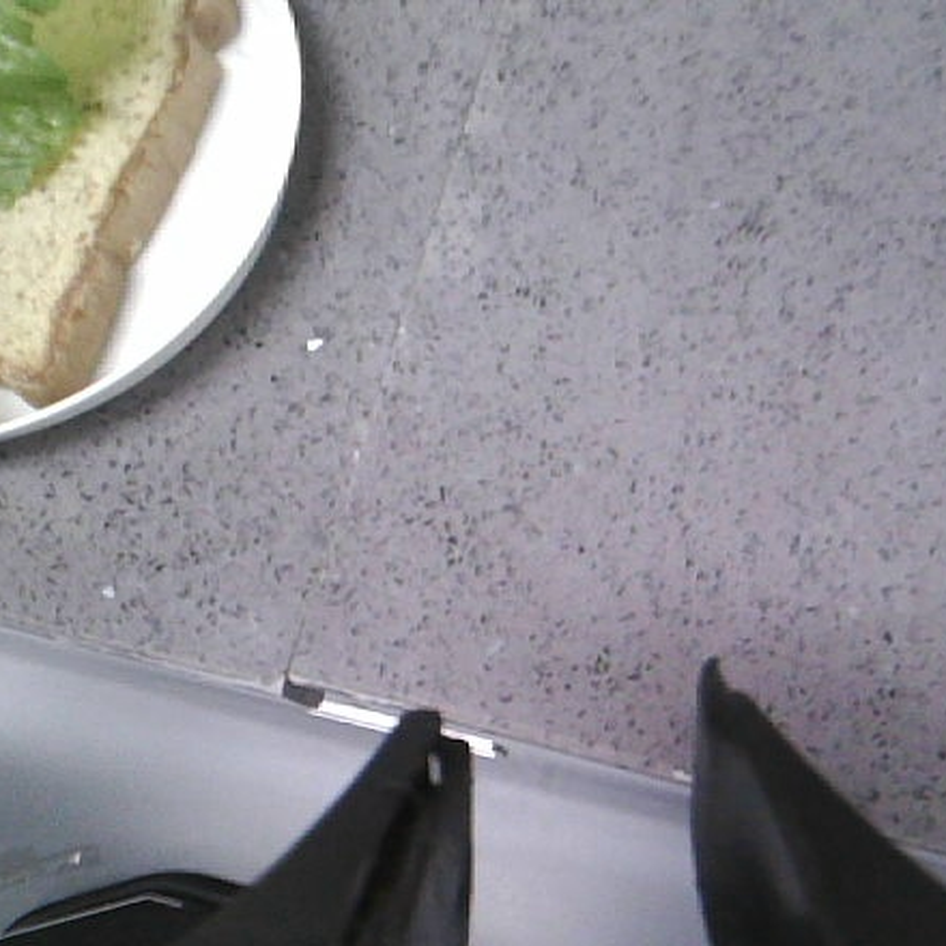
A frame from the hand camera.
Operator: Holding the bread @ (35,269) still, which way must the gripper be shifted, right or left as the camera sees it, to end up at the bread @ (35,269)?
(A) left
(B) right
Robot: A
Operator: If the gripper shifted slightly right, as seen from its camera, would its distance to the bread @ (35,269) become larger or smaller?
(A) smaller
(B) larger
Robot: B
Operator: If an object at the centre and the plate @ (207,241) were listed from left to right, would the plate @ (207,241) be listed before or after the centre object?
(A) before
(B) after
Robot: A
